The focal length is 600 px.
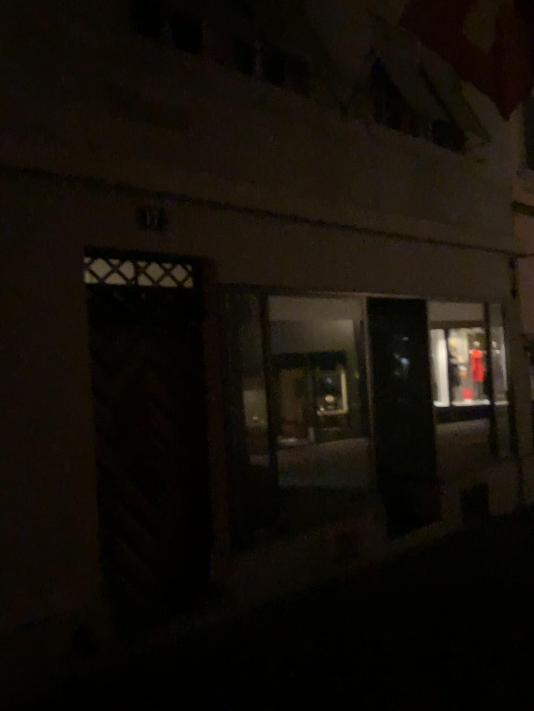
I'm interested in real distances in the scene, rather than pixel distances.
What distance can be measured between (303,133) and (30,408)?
3147 millimetres

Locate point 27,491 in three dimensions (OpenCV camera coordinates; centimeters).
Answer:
(-128, 78, 324)

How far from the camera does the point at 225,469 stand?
423cm

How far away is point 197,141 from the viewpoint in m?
4.12

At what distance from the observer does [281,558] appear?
4.50m

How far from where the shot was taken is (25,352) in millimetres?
3256

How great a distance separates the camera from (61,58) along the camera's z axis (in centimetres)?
346

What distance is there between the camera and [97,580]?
3523 millimetres

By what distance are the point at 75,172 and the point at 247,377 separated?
1827mm

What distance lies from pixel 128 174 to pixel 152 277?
78 centimetres

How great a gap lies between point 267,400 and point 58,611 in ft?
6.49

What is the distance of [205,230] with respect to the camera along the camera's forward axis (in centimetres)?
418

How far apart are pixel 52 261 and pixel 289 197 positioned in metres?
2.06

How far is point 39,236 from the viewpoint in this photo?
10.9ft

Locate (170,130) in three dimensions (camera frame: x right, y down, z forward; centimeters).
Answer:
(-64, -144, 396)

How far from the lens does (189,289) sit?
14.3 feet

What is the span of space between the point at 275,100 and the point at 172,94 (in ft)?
3.42

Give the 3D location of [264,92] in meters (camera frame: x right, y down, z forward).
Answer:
(-0.01, -1.99, 4.64)
